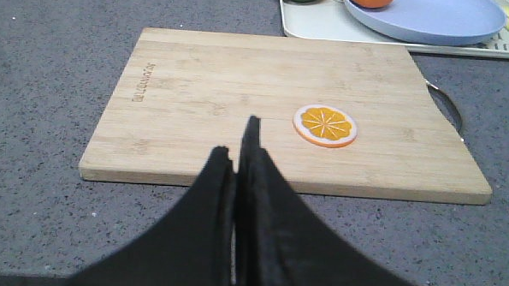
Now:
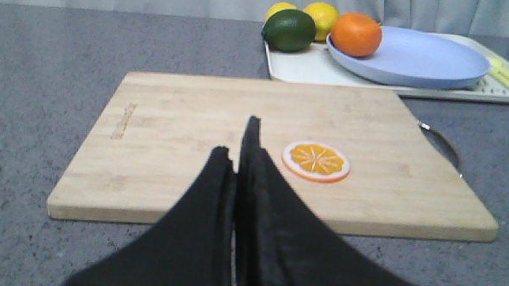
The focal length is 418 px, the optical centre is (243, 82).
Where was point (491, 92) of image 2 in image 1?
[504, 48]
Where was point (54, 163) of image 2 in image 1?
[81, 124]
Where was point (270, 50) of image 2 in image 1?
[284, 1]
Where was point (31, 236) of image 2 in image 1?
[66, 197]
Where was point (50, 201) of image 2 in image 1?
[81, 165]
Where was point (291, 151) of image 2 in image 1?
[301, 115]
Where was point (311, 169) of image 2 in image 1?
[320, 134]
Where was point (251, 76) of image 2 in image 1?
[265, 31]
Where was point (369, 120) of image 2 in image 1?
[378, 81]
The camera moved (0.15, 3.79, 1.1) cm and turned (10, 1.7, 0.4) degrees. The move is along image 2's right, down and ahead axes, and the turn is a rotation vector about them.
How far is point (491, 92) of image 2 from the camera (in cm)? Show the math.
Same point in image 1: (504, 48)
Lens distortion: small
Corrected for the turn = (504, 48) rotated by (-10, -1.7, -0.4) degrees = (487, 119)
Parallax in y = 119 - 92 = 27 px
Pixels from centre = 119 - 82 = 37 px
Depth = (focal length * move down - pixels from centre * move ahead) / parallax = (418 * 3.79 - 37 * 1.1) / 27 = (1584.22 - 40.7) / 27 = 1543.52 / 27 = 57.2 cm
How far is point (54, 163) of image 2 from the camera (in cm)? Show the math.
Same point in image 1: (81, 124)
Lens distortion: small
Corrected for the turn = (81, 124) rotated by (-10, -1.7, -0.4) degrees = (61, 202)
Parallax in y = 202 - 163 = 39 px
Pixels from centre = 202 - 82 = 120 px
Depth = (focal length * move down - pixels from centre * move ahead) / parallax = (418 * 3.79 - 120 * 1.1) / 39 = (1584.22 - 132) / 39 = 1452.22 / 39 = 37.2 cm
